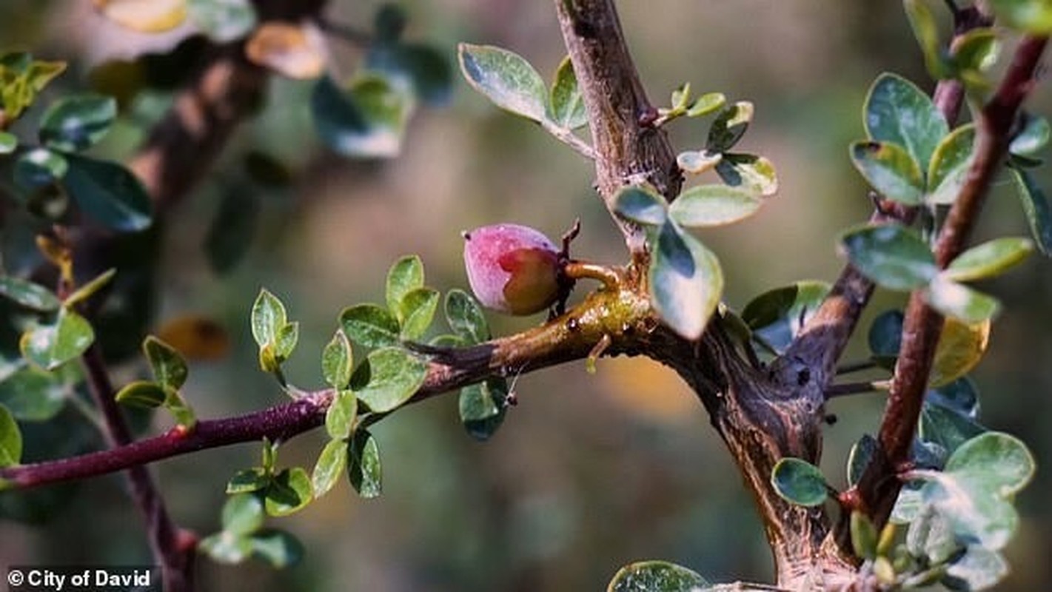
The point at (8, 451) appears at a camera distance of 21 centimeters.
From the viewpoint of this photo, the unripe fruit located at (512, 268) is 20 centimeters away.
The point at (578, 32) is at a depth of 19 centimeters.
Of the point at (497, 237) and the point at (49, 159), the one in front from the camera's view is the point at (497, 237).
Measured from the camera, the green leaf located at (684, 281) is 18 centimeters away.
The 3D distance between the unripe fruit located at (512, 268) and the green leaf located at (684, 281) comes to 2 centimeters.
The estimated distance from the point at (49, 159) to the point at (578, 32) is 8 centimeters.
